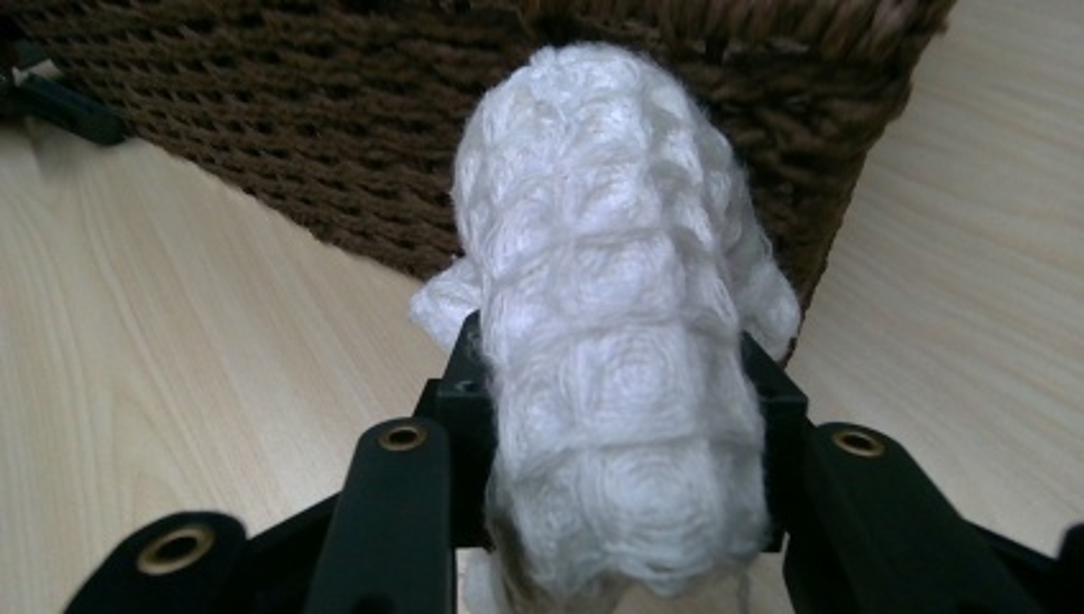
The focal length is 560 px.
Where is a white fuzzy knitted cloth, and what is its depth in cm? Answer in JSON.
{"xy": [619, 346], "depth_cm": 6.2}
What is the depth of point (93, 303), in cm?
24.0
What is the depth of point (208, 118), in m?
0.217
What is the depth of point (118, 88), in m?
0.260
